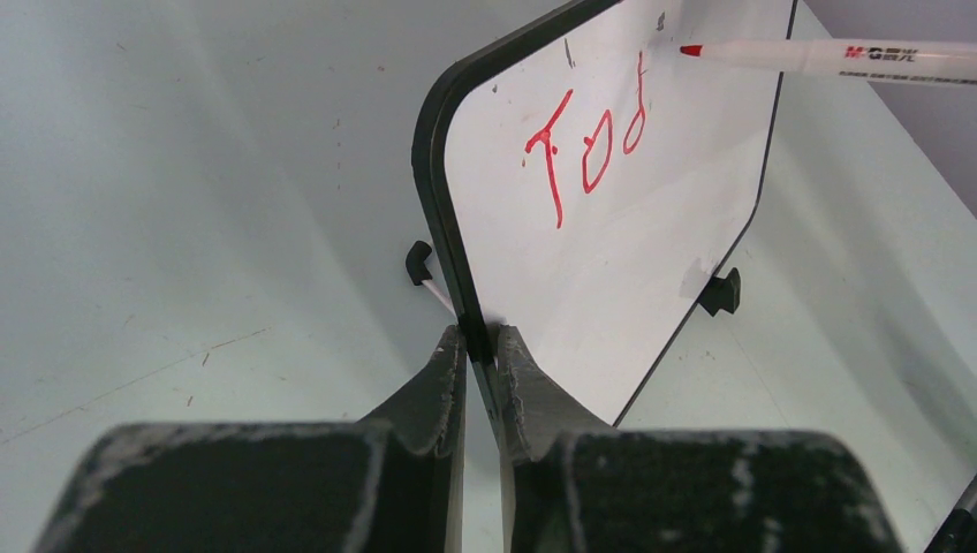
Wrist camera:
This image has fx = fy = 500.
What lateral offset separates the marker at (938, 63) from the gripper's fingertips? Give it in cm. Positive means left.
-11.6
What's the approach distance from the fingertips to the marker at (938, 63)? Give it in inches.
1.6
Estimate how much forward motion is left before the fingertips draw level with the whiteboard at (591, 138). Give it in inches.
2.2
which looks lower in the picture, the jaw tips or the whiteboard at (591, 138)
the jaw tips
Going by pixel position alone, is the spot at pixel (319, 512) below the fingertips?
yes
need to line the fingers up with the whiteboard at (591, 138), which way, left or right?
right
